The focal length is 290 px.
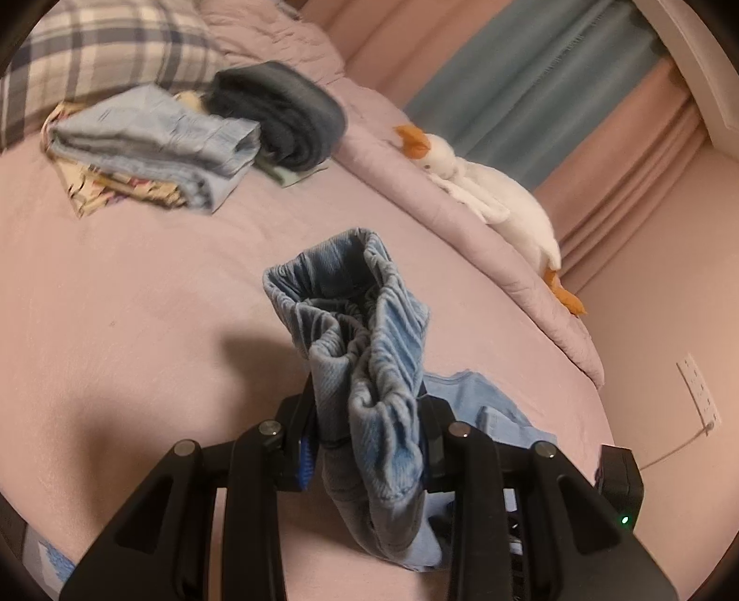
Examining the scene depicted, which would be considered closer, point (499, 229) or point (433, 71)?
point (499, 229)

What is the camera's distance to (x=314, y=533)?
131mm

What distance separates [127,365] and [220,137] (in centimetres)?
22.7

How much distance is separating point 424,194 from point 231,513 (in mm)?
596

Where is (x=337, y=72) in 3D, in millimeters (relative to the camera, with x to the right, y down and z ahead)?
(-121, -855, 836)

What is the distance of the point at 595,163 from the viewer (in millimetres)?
1054

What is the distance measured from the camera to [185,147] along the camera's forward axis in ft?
0.634

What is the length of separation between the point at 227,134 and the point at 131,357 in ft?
0.775

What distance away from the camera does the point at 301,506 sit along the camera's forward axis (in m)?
0.140

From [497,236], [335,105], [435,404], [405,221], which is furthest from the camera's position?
[497,236]

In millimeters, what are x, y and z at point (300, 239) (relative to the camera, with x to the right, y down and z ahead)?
(-77, -68, 313)

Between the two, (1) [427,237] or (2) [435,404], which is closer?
(2) [435,404]

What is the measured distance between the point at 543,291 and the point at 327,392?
78.6 cm

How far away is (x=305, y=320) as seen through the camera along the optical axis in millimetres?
110

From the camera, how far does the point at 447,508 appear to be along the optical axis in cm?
17.5

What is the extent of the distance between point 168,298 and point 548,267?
96.7cm

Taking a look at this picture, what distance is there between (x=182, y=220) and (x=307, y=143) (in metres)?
0.204

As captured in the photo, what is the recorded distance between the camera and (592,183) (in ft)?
3.670

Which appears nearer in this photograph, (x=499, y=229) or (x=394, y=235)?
(x=394, y=235)

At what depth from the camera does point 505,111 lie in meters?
0.985

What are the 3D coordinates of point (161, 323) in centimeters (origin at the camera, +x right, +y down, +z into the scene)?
(-14.1, 1.5, 15.9)

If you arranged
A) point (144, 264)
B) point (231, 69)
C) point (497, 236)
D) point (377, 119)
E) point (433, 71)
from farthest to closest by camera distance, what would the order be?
1. point (433, 71)
2. point (377, 119)
3. point (497, 236)
4. point (231, 69)
5. point (144, 264)

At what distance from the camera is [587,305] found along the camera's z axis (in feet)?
4.527
